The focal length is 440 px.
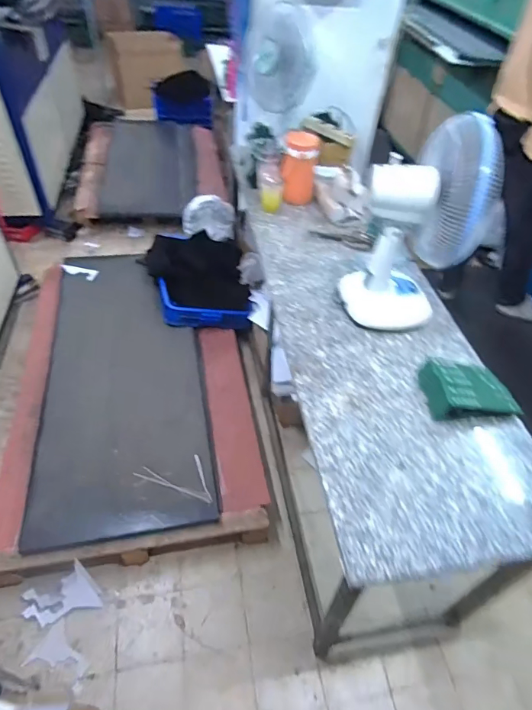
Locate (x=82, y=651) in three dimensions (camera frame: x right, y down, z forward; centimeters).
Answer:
(-57.0, 92.6, 132.1)

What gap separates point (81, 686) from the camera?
1219 millimetres

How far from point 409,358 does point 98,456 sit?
1.132 meters

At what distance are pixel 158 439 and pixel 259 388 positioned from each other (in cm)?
59.0

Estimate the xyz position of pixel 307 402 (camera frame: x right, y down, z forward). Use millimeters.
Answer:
(105, 121, 1081)

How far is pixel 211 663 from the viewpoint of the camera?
126.4 cm

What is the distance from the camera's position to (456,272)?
7.738 ft

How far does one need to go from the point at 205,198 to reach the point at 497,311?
1.670 m

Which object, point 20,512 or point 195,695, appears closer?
point 195,695

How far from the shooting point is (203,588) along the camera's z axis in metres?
1.431

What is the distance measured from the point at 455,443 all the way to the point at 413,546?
29.8 centimetres

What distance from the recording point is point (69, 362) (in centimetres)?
191.8

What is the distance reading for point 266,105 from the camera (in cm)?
194.4

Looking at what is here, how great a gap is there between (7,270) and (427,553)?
7.127 feet

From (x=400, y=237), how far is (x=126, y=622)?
56.48 inches

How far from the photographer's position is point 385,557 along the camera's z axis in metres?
0.826

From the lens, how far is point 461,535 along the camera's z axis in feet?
2.847

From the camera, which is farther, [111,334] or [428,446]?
[111,334]

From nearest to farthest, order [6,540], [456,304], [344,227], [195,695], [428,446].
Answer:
[428,446] < [195,695] < [6,540] < [344,227] < [456,304]

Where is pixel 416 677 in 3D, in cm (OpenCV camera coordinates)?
(46.4, 99.5, 126.8)

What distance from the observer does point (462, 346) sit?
127.6 cm

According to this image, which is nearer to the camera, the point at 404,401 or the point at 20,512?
the point at 404,401

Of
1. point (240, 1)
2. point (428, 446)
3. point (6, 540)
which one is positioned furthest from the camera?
point (240, 1)
